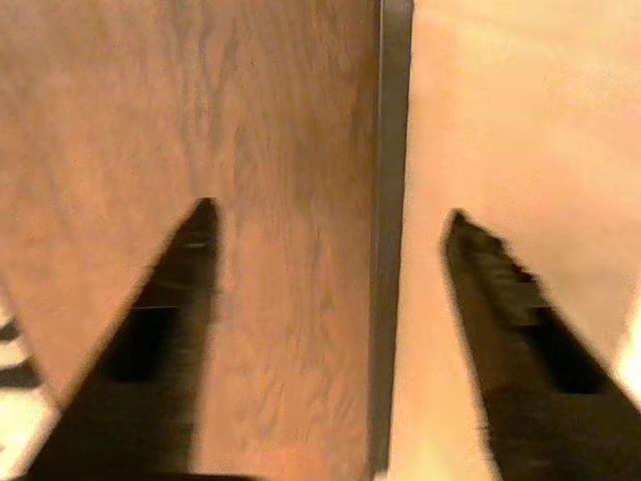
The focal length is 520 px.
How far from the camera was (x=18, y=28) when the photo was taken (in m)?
0.426

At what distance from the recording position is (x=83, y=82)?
0.457 metres

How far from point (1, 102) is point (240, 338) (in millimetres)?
351

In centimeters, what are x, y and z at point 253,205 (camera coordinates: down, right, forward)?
(-3.6, -7.1, 54.8)

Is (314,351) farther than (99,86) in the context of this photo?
Yes

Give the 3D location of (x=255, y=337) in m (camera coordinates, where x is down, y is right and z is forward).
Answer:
(0.118, -0.079, 0.629)

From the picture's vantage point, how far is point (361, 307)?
2.099ft

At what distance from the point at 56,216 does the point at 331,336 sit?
34.3 cm

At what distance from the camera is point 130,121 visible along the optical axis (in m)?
0.482

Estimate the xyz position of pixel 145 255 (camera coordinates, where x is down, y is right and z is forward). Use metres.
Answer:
(0.016, -0.186, 0.547)

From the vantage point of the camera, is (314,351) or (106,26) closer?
(106,26)

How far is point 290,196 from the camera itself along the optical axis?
1.811 feet

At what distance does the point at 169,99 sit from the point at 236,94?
62 millimetres

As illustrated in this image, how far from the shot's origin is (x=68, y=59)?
446 millimetres

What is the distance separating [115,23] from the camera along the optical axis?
17.38 inches

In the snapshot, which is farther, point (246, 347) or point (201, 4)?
point (246, 347)

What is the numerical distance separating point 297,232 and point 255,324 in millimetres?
129

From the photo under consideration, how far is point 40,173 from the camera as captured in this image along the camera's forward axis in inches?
19.10

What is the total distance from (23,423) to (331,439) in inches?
15.99

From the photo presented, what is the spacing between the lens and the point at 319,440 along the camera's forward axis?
29.04 inches

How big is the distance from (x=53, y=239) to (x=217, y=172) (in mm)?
182
